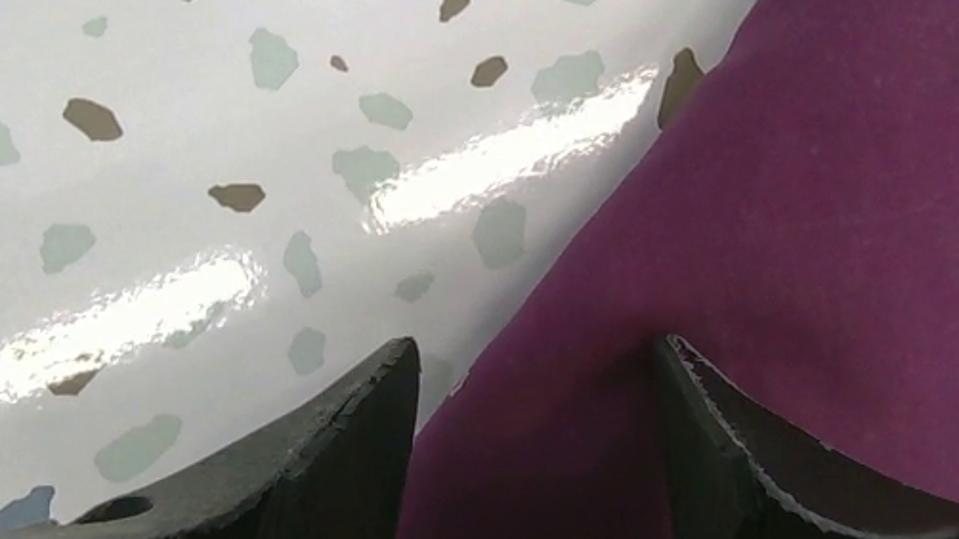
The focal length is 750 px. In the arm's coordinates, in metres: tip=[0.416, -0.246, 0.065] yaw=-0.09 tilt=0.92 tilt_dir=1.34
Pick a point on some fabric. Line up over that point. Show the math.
Fabric: pixel (904, 215)
Where the gripper would land: (530, 343)
Gap right in the picture: about 0.082 m
Gap up in the picture: about 0.028 m
Picture right, in the arm's axes = (cos(yaw), sin(yaw)) = (cos(-0.09), sin(-0.09)) = (0.996, -0.090)
Picture up, in the arm's axes = (-sin(yaw), cos(yaw)) = (0.090, 0.996)
Move = gap right * picture right + gap up * picture up = 0.082 * (0.996, -0.090) + 0.028 * (0.090, 0.996) = (0.084, 0.021) m
Target = tip + move = (0.416, -0.246) + (0.084, 0.021) = (0.500, -0.225) m
Length of the move = sqrt(0.084^2 + 0.021^2) = 0.087 m
Lined up already (within 0.02 m)? 0.087 >= 0.02, so no
